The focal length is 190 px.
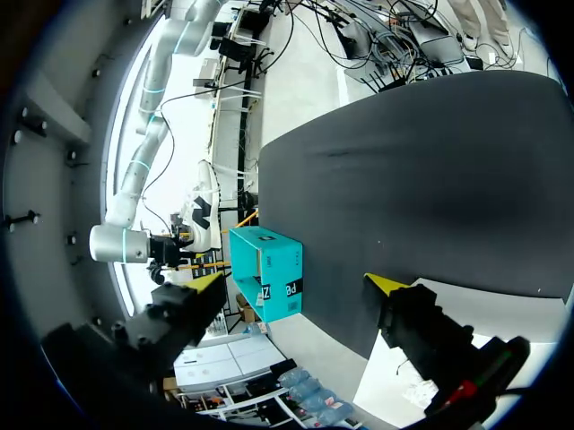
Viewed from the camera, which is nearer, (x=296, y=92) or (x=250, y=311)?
(x=296, y=92)

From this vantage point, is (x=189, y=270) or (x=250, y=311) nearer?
(x=189, y=270)

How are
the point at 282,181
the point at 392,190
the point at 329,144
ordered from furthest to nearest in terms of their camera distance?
the point at 282,181 > the point at 329,144 > the point at 392,190

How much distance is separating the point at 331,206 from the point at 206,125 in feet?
10.720

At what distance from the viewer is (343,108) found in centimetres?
45.2

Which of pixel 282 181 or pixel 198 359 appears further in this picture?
pixel 198 359

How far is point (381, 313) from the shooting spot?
7.3 centimetres

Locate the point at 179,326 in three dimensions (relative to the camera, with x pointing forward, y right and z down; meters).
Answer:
(0.055, -0.045, 0.046)

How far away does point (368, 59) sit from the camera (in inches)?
29.56

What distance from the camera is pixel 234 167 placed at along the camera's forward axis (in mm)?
3332

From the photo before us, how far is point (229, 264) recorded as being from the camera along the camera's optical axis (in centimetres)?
320.2

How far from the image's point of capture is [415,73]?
679mm

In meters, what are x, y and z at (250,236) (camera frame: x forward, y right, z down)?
(0.732, -0.161, 0.100)

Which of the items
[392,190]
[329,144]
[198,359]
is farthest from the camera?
[198,359]

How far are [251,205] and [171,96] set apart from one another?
2.595 meters

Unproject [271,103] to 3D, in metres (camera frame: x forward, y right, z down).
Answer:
(2.467, -0.296, -1.587)

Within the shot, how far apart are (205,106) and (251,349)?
446.0cm

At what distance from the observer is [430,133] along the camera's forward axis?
10.45 inches

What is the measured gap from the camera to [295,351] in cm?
220.7

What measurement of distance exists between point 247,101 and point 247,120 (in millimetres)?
447

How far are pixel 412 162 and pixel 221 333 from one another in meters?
3.772

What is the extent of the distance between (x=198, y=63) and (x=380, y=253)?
14.166ft

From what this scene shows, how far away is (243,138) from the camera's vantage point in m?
3.358
